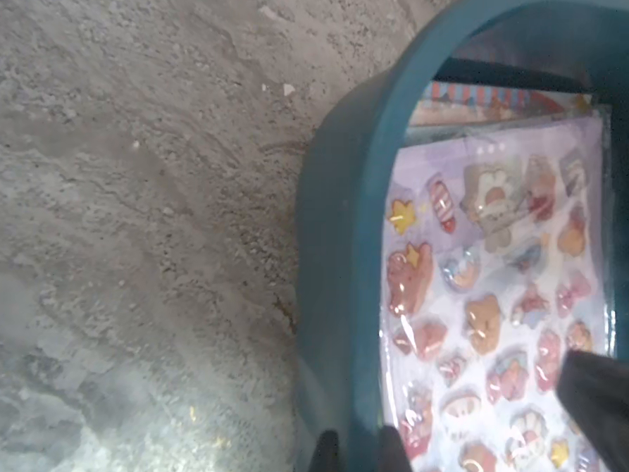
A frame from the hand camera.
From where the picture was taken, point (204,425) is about 15 cm away.
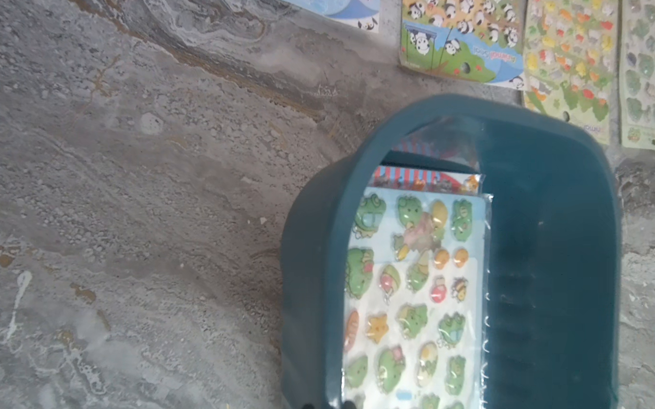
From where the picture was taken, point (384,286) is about 13 cm away.
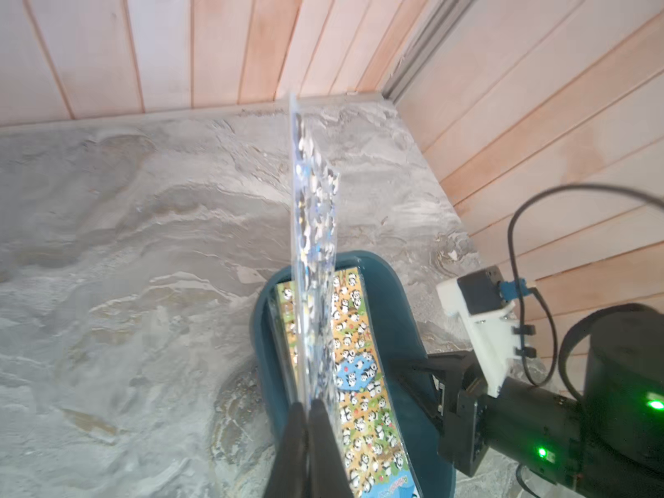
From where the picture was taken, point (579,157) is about 44 cm away.
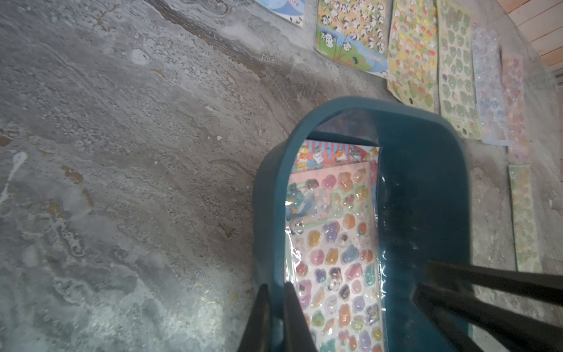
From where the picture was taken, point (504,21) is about 38 cm away.
